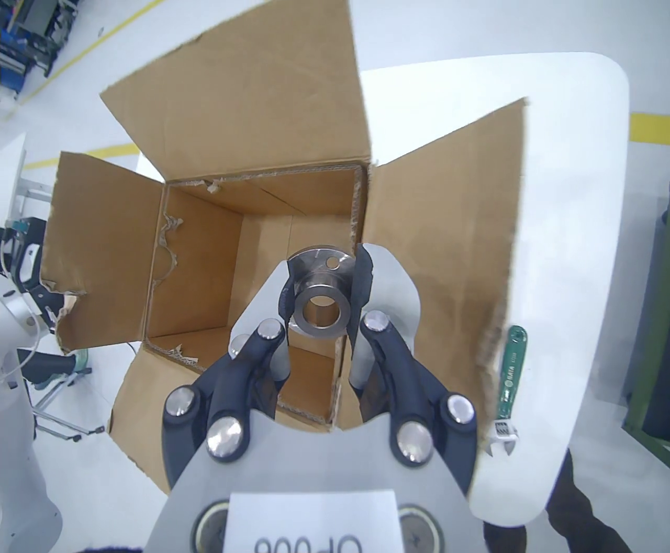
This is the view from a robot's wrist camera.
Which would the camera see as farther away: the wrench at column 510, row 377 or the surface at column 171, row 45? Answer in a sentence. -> Of the pair the wrench at column 510, row 377 and the surface at column 171, row 45, the one farther out is the surface at column 171, row 45.
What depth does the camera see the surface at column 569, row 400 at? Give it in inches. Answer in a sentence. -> The distance between the lens and the surface at column 569, row 400 is 10.0 in.
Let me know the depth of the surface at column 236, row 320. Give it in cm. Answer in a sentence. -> From the lens, the surface at column 236, row 320 is about 47.0 cm away.
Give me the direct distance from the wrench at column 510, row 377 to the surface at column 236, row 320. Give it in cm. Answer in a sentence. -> The distance of the wrench at column 510, row 377 from the surface at column 236, row 320 is about 42.8 cm.
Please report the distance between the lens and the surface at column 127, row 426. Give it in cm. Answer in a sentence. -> The camera is separated from the surface at column 127, row 426 by 29.3 cm.
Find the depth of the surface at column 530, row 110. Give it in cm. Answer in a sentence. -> The surface at column 530, row 110 lies at roughly 28.7 cm from the camera.
